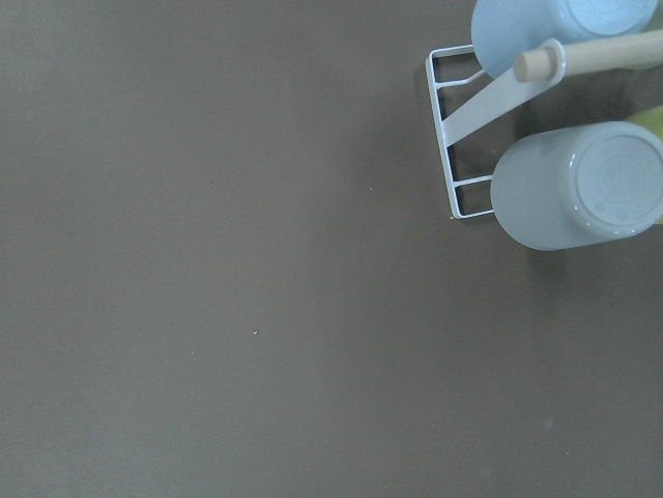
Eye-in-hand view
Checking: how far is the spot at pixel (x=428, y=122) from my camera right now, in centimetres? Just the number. 38.4
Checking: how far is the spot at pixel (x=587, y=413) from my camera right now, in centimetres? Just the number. 39.9
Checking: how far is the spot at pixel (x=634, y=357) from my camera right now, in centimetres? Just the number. 40.0
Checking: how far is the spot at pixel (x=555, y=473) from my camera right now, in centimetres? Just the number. 39.9
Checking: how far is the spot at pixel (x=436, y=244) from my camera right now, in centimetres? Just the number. 38.7
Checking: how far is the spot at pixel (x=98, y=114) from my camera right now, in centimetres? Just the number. 36.8
